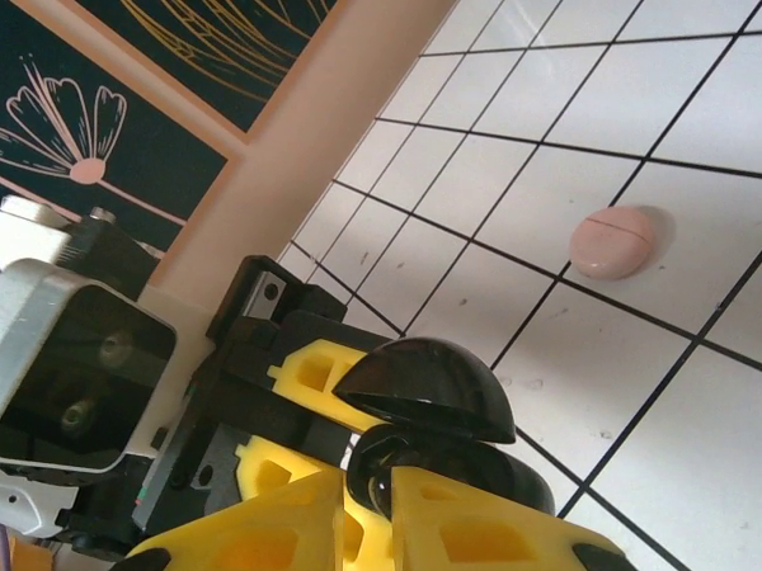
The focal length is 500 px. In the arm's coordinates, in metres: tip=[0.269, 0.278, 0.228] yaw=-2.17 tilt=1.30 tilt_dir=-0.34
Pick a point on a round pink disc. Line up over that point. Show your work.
Round pink disc: pixel (612, 241)
Spot straight below the gripper: below the image
Gap right in the image ≈ 0.040 m
Gap up in the image ≈ 0.200 m
Image right, in the arm's axes = (cos(yaw), sin(yaw)) = (cos(-2.17), sin(-2.17)) = (-0.564, -0.826)
Image up, in the arm's axes = (-sin(yaw), cos(yaw)) = (0.826, -0.564)
Move = gap right · image right + gap up · image up = 0.040 · (-0.564, -0.826) + 0.200 · (0.826, -0.564) = (0.143, -0.146) m
Goal = tip + move = (0.269, 0.278) + (0.143, -0.146) = (0.412, 0.132) m
Length of the move = √(0.143² + (-0.146)²) = 0.204 m
Lined up before moving (within 0.02 m)? 0.204 ≥ 0.02, so no
